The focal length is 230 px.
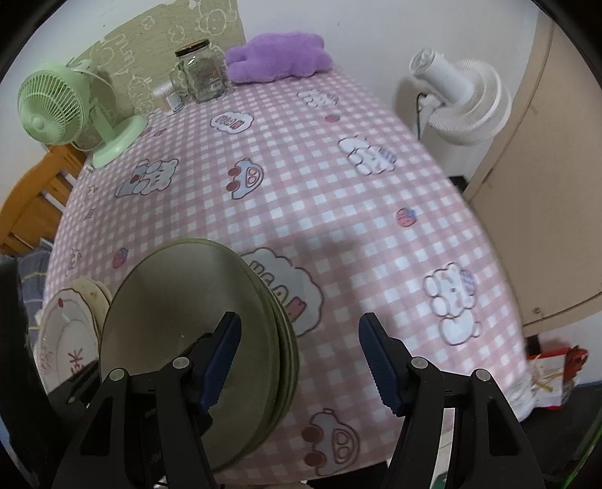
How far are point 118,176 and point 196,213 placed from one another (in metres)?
0.246

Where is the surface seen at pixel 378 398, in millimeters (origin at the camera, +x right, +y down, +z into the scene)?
(66, 116, 159)

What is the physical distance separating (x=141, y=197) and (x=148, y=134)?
0.213m

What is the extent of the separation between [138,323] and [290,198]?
191 mm

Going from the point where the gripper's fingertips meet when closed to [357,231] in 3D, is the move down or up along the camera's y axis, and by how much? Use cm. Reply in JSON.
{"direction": "up", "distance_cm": 6.3}

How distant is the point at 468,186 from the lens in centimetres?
99.8

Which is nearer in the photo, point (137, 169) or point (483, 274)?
point (483, 274)

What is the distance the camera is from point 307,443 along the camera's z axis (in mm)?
147

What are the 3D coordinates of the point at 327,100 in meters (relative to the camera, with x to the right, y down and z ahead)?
(0.049, -0.274, 0.334)

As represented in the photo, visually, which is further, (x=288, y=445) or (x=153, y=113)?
(x=153, y=113)

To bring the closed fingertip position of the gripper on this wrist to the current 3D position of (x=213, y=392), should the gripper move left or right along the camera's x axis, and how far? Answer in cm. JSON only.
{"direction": "left", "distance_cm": 3.3}

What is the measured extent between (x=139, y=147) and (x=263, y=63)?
304 mm

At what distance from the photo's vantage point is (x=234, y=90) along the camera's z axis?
0.388m

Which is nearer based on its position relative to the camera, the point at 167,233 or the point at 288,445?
the point at 288,445

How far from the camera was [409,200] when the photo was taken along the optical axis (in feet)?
0.767

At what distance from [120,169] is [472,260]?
22.53 inches

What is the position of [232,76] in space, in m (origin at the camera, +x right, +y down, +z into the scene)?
(-0.140, -0.383, 0.364)

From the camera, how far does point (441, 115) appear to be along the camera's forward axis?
0.440 meters

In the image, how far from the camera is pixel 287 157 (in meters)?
0.275

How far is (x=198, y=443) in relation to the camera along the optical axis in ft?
0.142

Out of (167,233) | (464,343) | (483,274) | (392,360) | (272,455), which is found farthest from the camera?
(167,233)

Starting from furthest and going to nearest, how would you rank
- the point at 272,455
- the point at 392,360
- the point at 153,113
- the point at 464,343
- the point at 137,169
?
the point at 153,113 > the point at 137,169 > the point at 464,343 > the point at 272,455 > the point at 392,360

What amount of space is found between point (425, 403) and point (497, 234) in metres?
1.344

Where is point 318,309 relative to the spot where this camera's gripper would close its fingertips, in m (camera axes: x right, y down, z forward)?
(0.015, 0.008, 0.067)

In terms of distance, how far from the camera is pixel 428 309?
0.607 ft

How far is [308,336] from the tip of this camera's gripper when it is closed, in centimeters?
6.5

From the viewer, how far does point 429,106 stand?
0.437m
